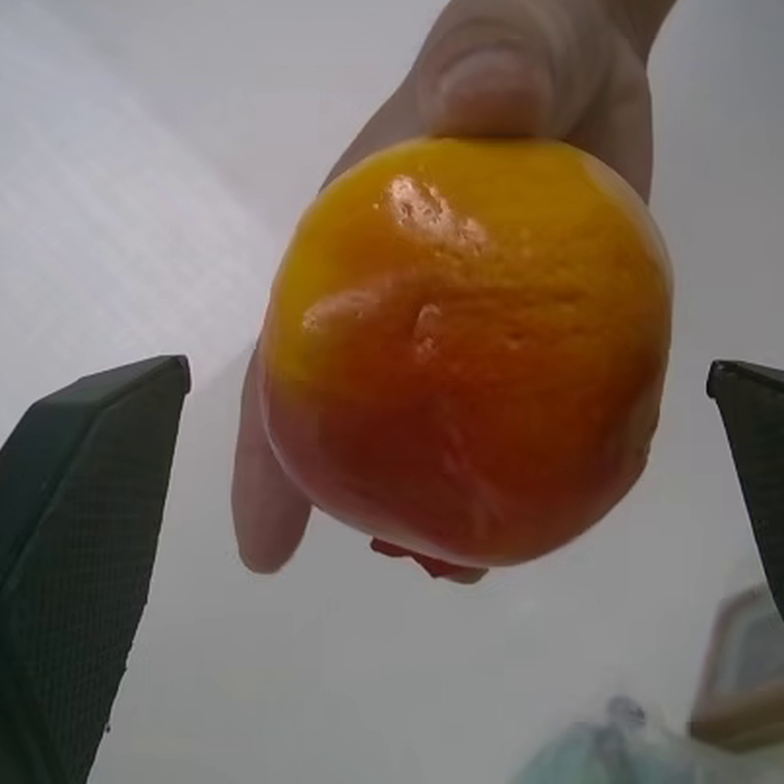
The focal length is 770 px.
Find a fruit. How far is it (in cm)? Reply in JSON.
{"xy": [464, 342], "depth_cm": 9.4}
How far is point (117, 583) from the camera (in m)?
0.078
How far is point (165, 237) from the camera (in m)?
0.503
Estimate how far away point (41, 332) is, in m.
0.470
